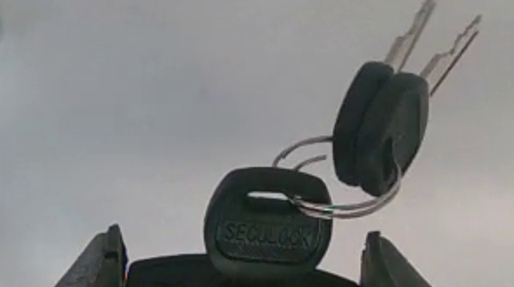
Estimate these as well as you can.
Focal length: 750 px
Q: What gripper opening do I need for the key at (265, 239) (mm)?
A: About 23 millimeters
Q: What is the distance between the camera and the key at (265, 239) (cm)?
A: About 13 centimeters
